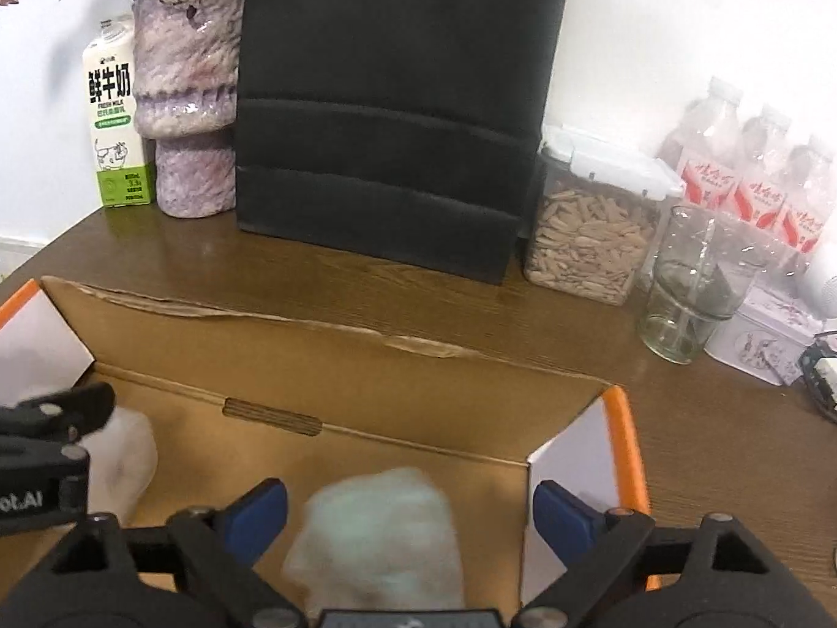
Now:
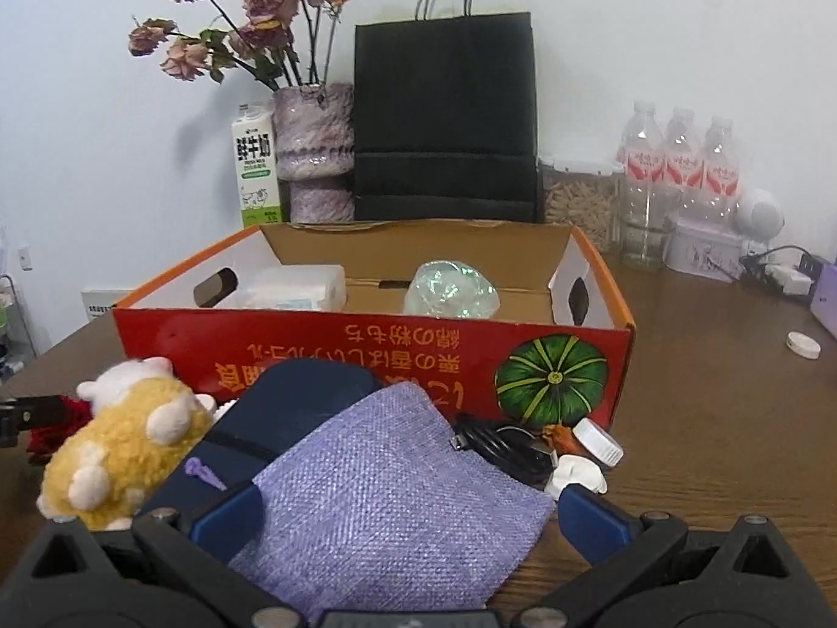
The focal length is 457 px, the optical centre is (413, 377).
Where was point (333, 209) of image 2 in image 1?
[209, 180]
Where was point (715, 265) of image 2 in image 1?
[768, 363]
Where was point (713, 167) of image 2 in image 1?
[798, 210]
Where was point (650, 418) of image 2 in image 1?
out of view
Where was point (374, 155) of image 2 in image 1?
[267, 103]
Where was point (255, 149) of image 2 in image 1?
[111, 86]
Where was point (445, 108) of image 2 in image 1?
[394, 33]
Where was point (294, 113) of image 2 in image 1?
[153, 35]
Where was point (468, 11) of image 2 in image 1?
out of view
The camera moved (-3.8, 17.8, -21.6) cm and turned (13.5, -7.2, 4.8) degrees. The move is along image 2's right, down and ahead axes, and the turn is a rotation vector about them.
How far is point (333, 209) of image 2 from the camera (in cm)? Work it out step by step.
Match in image 1: (209, 180)
Lens distortion: too large to triangulate
Depth by eye ≈ 66.5 cm
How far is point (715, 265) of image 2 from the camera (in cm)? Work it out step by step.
Match in image 1: (768, 363)
Lens distortion: too large to triangulate
Depth by eye ≈ 49.3 cm
